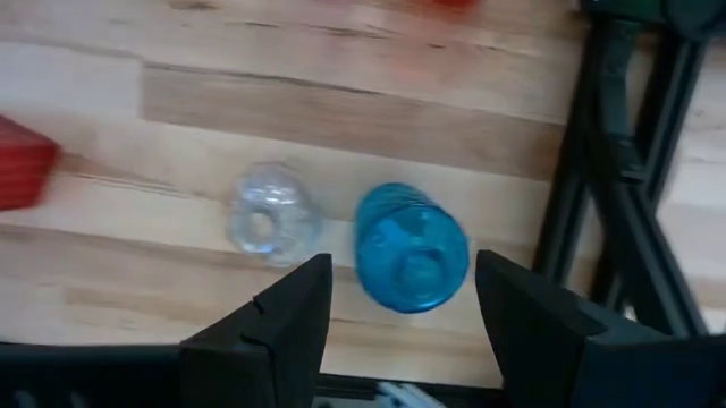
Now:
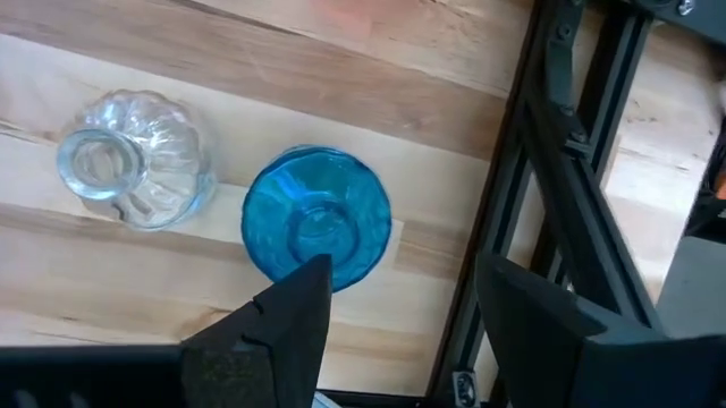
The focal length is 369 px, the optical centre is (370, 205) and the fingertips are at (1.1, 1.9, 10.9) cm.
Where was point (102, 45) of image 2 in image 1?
[232, 122]
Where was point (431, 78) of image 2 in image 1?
[493, 115]
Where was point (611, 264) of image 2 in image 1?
[662, 280]
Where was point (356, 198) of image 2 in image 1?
[442, 241]
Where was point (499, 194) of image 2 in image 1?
[561, 213]
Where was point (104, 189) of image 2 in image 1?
[262, 245]
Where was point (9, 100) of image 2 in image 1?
[172, 170]
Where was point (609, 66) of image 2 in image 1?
[666, 87]
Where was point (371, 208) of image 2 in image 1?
[453, 245]
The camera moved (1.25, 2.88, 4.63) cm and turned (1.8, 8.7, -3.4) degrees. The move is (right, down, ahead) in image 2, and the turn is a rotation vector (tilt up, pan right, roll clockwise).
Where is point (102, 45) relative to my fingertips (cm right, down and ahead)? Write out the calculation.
Same point in image 1: (232, 122)
Lens distortion: small
Corrected for the turn = (232, 122) rotated by (-1.8, -8.7, 3.4) degrees = (170, 118)
Parallax in y = 118 − 45 = 73 px
Pixels from centre = 118 − 205 = -87 px
Depth = (focal length × move down − pixels from centre × move ahead) / parallax = (369 × 2.88 − (-87) × 4.63) / 73 = (1062.72 − (-402.81)) / 73 = 1465.53 / 73 = 20.1 cm
Right of the camera ≈ -14.8 cm
Down from the camera ≈ -8.8 cm
From the fingertips = (right, down, depth) − fingertips = (-14.8, -8.8, 20.1) − (1.1, 1.9, 10.9) = (-15.9, -10.7, 9.2) cm
Would closing now pinch that exact spot? no
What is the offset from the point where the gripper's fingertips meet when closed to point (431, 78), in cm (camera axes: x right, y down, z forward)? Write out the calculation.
Same point in image 1: (493, 115)
Lens distortion: small
Corrected for the turn = (493, 115) rotated by (-1.8, -8.7, 3.4) degrees = (437, 136)
Parallax in y = 136 − 78 = 58 px
Pixels from centre = 136 − 205 = -69 px
Depth = (focal length × move down − pixels from centre × move ahead) / parallax = (369 × 2.88 − (-69) × 4.63) / 58 = (1062.72 − (-319.47)) / 58 = 1382.19 / 58 = 23.8 cm
Right of the camera = (x − centre x) × depth / focal length = (431 − 370) × 23.8 / 369 = 3.9 cm
Down from the camera = (y − centre y) × depth / focal length = (78 − 205) × 23.8 / 369 = -8.2 cm
From the fingertips = (right, down, depth) − fingertips = (3.9, -8.2, 23.8) − (1.1, 1.9, 10.9) = (2.8, -10.1, 12.9) cm
Would closing now pinch that exact spot? no
